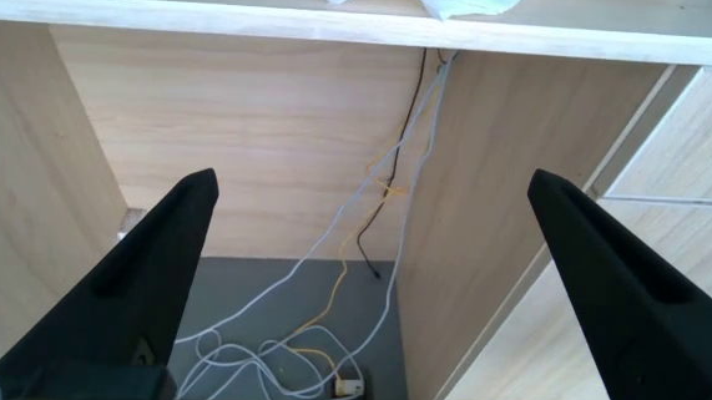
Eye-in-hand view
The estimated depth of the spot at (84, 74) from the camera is 76.0 cm.
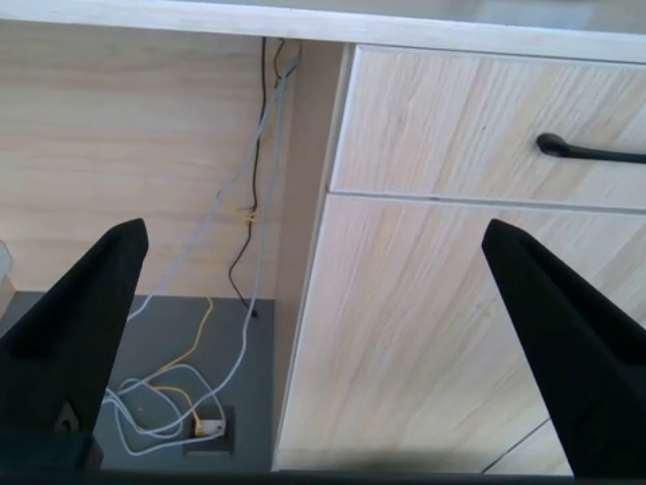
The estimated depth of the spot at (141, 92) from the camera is 79.7 cm.
